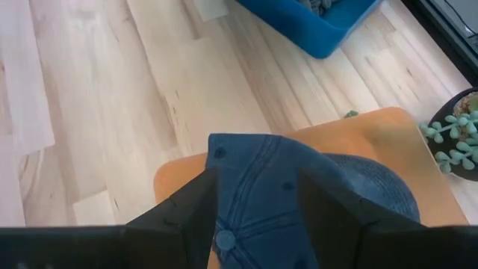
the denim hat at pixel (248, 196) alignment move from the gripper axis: Left by 0.3 cm / down by 6.0 cm.
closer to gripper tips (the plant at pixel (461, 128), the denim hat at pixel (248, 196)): The denim hat.
